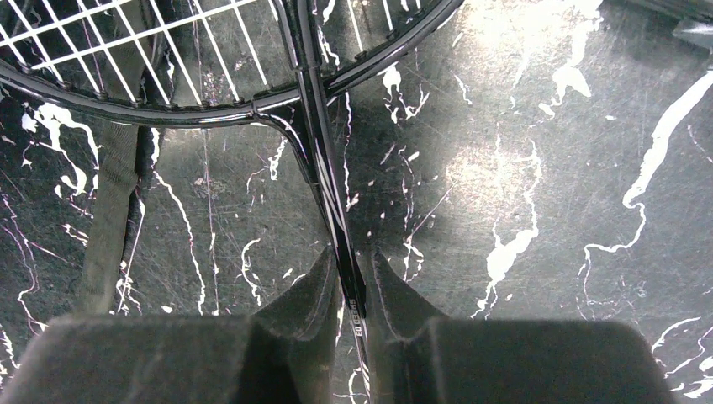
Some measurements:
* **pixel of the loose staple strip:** Not in the image.
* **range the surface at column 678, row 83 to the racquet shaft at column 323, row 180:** 115 mm.
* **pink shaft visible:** NO.
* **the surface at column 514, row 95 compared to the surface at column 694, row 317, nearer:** The surface at column 514, row 95.
